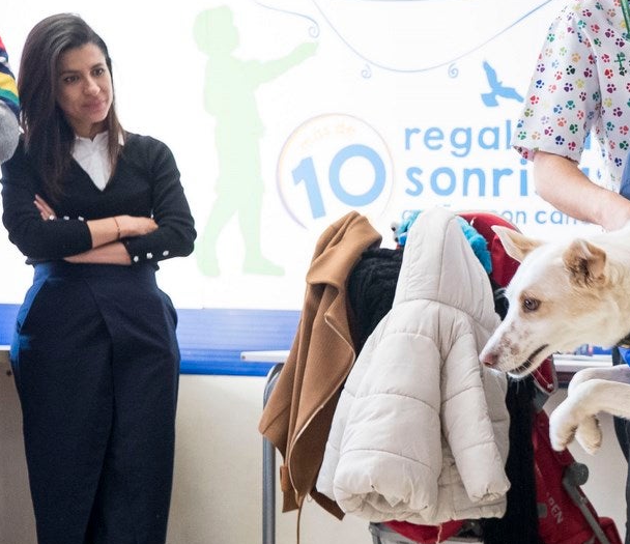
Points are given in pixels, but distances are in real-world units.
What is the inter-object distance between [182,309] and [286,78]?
0.85 metres

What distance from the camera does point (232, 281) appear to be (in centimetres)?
473

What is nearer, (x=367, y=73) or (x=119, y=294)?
(x=119, y=294)

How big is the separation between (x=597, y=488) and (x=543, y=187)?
6.44ft

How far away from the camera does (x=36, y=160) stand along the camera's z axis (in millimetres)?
3820

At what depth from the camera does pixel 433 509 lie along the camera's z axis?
10.3ft

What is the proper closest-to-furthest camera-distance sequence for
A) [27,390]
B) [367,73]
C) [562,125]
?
1. [562,125]
2. [27,390]
3. [367,73]

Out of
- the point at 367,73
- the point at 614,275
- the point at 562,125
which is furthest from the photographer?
the point at 367,73

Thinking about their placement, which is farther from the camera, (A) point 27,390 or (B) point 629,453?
(A) point 27,390

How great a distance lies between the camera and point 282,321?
4.63 meters

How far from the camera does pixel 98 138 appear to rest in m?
3.91

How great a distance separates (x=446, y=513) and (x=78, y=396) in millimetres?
1121

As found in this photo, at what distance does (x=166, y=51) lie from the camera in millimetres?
4834

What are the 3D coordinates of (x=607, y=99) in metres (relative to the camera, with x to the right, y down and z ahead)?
(0.57, -0.33, 2.68)

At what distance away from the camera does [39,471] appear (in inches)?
149

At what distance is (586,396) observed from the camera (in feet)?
4.91

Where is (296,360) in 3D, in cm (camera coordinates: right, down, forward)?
(-5, 22, 353)

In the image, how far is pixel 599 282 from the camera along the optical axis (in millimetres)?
1417

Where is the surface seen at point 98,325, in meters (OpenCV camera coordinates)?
(-0.58, 0.15, 3.78)

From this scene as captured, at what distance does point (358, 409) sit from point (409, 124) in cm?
157

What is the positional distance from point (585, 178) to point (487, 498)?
980 millimetres

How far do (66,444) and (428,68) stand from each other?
66.7 inches

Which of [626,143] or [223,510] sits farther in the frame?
[223,510]
